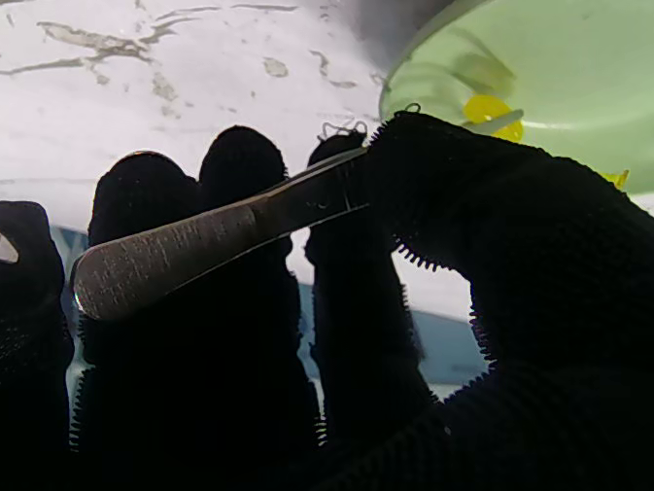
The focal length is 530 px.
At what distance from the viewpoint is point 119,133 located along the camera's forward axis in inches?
8.24

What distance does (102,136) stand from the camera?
21.3 cm

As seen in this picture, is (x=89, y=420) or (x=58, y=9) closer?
(x=89, y=420)

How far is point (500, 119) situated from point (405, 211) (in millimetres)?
80

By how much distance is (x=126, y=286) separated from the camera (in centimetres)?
9.2

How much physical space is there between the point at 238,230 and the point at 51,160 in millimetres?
190

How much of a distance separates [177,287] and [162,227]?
1.1 cm

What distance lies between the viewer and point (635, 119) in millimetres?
153

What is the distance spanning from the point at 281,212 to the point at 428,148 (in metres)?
0.033

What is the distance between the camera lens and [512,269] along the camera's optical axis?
6.9 cm

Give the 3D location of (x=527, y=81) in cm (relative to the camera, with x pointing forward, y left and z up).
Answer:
(14.6, -5.3, 4.4)

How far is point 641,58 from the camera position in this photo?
0.440 feet

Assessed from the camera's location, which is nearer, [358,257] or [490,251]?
[490,251]

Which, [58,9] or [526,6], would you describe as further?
[58,9]

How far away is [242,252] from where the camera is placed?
0.328 feet

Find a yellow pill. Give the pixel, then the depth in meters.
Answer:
(490,114), 0.151 meters

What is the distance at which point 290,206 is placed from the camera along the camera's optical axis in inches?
4.09

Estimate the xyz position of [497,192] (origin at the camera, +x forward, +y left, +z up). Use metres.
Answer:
(0.073, -0.022, 0.007)
